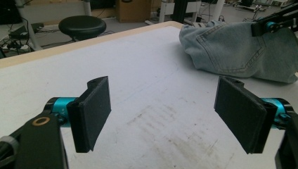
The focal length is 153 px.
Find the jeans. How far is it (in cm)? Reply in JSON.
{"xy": [240, 51], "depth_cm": 29.6}
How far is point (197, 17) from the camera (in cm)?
273.6
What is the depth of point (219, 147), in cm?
19.2
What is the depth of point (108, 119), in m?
0.210
